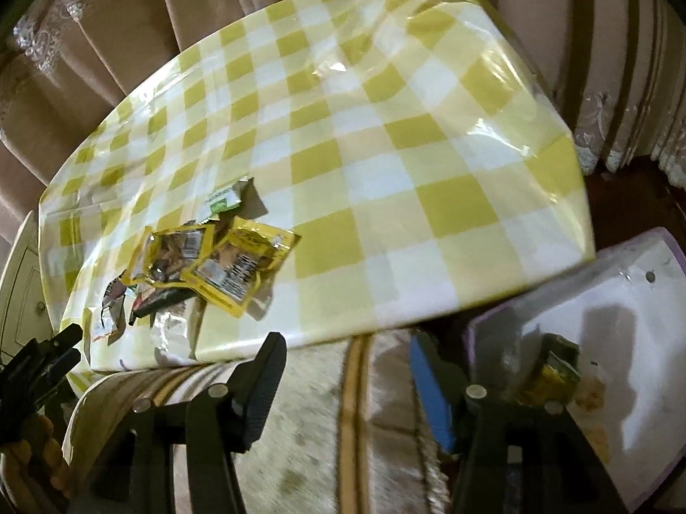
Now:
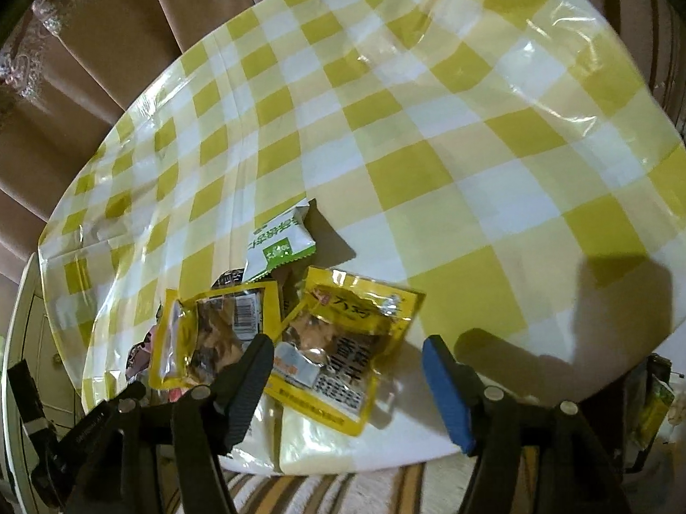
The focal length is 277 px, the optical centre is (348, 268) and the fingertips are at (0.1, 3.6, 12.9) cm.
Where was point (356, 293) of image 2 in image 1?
[259, 234]
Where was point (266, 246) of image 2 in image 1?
[212, 203]
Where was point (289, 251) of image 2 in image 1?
[225, 206]
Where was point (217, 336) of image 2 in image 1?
[171, 253]
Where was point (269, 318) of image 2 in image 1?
[205, 246]
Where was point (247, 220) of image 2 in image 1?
[208, 190]
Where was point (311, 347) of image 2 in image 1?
[224, 261]
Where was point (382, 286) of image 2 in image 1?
[275, 229]
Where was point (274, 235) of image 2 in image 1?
[218, 196]
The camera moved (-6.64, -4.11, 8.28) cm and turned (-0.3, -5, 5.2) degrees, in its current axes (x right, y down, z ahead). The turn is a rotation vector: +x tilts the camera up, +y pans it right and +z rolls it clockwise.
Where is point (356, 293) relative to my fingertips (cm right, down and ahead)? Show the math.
Match in image 1: (259, 234)
Lens distortion: small
Corrected for the turn = (259, 234) rotated by (0.3, 5, -5.2) degrees = (282, 240)
Shift in x = 282 − 356 = -74 px
Pixels from centre = 282 − 348 = -66 px
Depth = (focal length × move right − pixels from centre × move ahead) / shift = (277 × (-6.64) − (-66) × 8.28) / (-74) = (-1839.28 − (-546.48)) / (-74) = -1292.8 / (-74) = 17.5 cm
Right of the camera = (x − centre x) × depth / focal length = (356 − 348) × 17.5 / 277 = 0.5 cm
Down from the camera = (y − centre y) × depth / focal length = (293 − 268) × 17.5 / 277 = 1.6 cm
From the fingertips = (right, down, depth) − fingertips = (0.5, 1.6, 17.5) − (0.1, 3.6, 12.9) = (0.4, -2.0, 4.6) cm
Between the fingers? no
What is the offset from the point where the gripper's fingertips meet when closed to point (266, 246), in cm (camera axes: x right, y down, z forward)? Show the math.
Match in image 1: (212, 203)
Lens distortion: too large to triangulate
Estimated depth ≈ 18.5 cm
Right of the camera = (x − centre x) × depth / focal length = (266 − 348) × 18.5 / 277 = -5.5 cm
Down from the camera = (y − centre y) × depth / focal length = (246 − 268) × 18.5 / 277 = -1.5 cm
From the fingertips = (right, down, depth) − fingertips = (-5.5, -1.5, 18.5) − (0.1, 3.6, 12.9) = (-5.6, -5.1, 5.6) cm
Between the fingers? no
